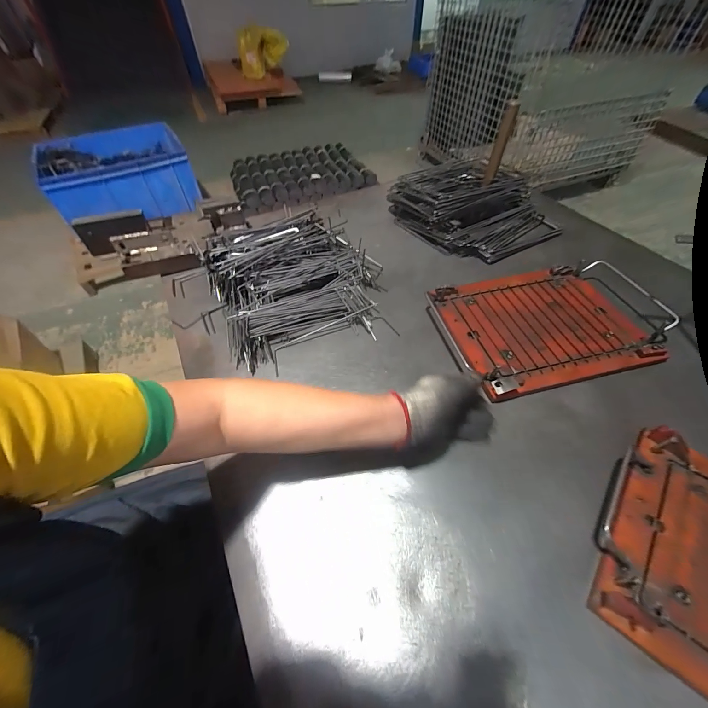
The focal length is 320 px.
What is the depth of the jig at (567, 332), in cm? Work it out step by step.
Endpoints: (456, 363), (674, 311)
Real size ~ 38.8 cm
Apparent size = sqrt((674 - 456)**2 + (363 - 311)**2) = 224 px
Depth = focal length * real size / apparent size = 320 * 38.8 / 224 = 55.4 cm
